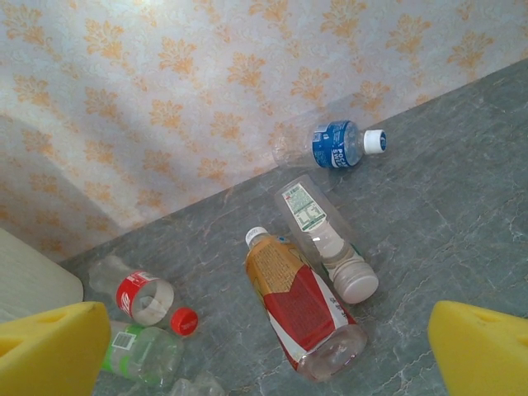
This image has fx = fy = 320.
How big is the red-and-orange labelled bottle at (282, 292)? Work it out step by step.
True size ≈ 14.4 cm
Endpoints: (250, 251), (342, 367)
Size in pixels = √((342 − 250)² + (367 − 251)²) = 148 px
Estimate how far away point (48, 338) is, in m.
0.069
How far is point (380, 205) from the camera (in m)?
0.394
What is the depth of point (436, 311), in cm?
9.1
